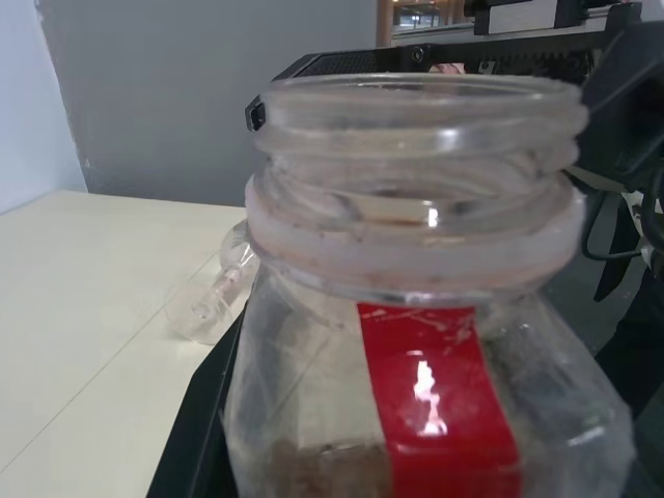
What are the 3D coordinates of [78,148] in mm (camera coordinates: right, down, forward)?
(-480, -193, 759)

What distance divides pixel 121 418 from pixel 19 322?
0.184 metres

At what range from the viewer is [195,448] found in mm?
60

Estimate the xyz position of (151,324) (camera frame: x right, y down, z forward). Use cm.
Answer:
(-17.2, 7.0, 38.7)

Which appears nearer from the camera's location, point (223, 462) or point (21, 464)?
point (223, 462)

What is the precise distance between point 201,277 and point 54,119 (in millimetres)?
496

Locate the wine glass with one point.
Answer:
[214, 292]

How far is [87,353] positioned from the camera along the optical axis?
1.155 ft

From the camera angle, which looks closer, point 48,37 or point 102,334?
point 102,334

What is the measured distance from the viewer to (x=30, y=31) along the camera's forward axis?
637 mm

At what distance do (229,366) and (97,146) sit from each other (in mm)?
842

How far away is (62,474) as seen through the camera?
0.837 ft

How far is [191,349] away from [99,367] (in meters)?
0.075

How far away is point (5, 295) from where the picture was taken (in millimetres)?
427

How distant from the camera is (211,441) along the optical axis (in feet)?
0.202

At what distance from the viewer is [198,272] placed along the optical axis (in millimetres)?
465

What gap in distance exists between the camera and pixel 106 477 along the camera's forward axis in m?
0.254
